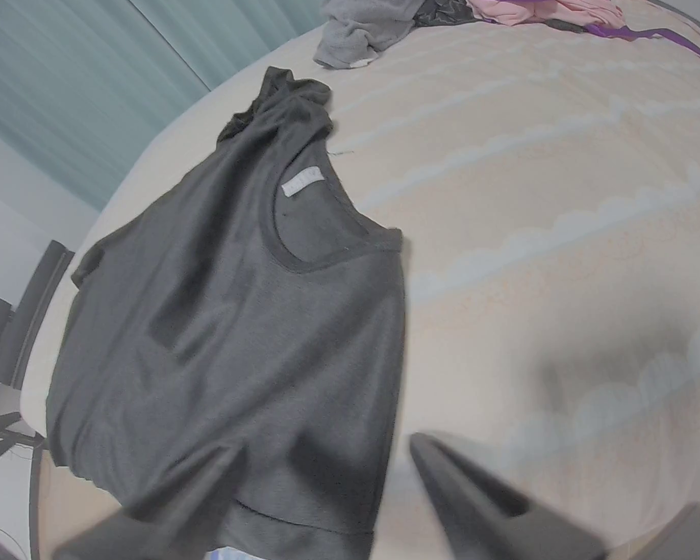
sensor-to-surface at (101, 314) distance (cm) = 25.7
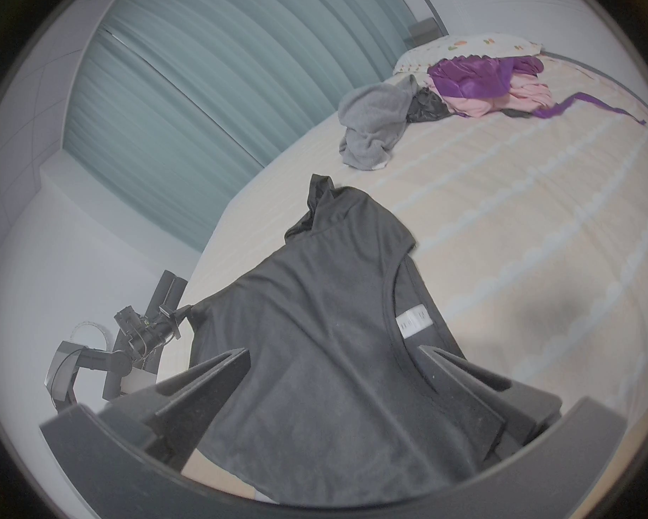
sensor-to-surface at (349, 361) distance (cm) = 16.8
